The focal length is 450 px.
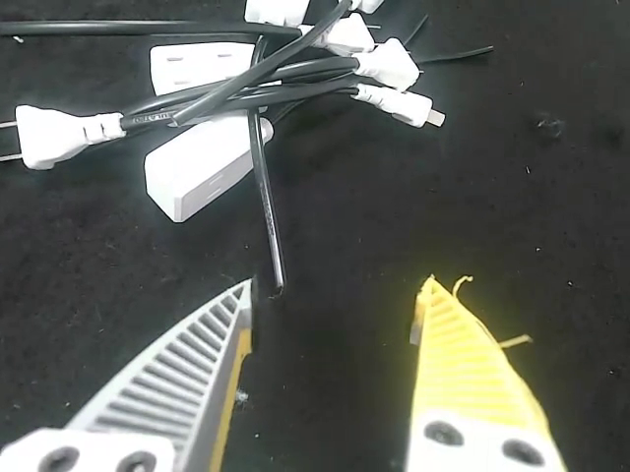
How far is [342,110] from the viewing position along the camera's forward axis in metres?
0.23

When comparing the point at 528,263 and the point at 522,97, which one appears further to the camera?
the point at 522,97

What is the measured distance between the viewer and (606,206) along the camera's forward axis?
246 mm

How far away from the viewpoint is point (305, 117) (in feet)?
0.73

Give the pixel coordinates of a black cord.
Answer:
[267, 210]

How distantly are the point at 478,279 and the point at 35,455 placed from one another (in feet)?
0.63

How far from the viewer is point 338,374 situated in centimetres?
18.3

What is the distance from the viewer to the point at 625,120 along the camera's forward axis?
27.2 centimetres

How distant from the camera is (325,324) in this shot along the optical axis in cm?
18.9

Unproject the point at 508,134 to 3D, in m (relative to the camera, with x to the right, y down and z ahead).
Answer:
(0.113, -0.053, 0.248)

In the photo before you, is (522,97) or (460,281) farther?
(522,97)

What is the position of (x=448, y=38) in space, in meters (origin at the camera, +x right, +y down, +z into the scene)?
(0.085, -0.111, 0.262)

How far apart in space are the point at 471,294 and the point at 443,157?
0.07 meters

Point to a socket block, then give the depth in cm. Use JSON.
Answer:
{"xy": [202, 167], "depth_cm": 17.2}

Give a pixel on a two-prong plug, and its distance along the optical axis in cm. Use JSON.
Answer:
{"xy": [54, 133], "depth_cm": 17.4}

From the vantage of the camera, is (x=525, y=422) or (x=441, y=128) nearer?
(x=525, y=422)

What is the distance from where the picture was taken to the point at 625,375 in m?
0.21

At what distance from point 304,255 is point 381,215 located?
0.142ft

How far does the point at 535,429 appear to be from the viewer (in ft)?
0.25

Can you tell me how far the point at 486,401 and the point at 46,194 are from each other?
177 millimetres
